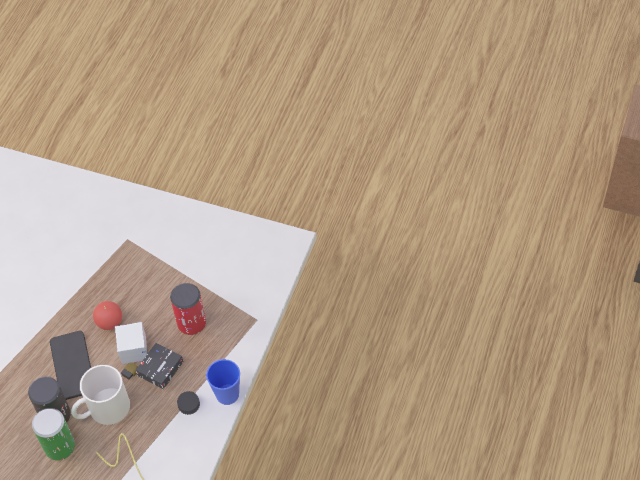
Measure the straight-line distance from the cup at pixel (224, 380) to the can at pixel (53, 434). Looks like 0.39m.
What's the camera's distance to the cap? 2.71m.
How far into the scene is the can at pixel (53, 434), counting from the camera? Roughly 2.57m from the viewpoint.
Tell me how wide the cup at pixel (224, 380) is. The cup at pixel (224, 380): about 0.07m.
Could a parallel gripper set to 0.042m close around the can at pixel (53, 434)? Nope
Camera-to-cup at pixel (224, 380) range? The cup at pixel (224, 380) sits about 2.73m away.
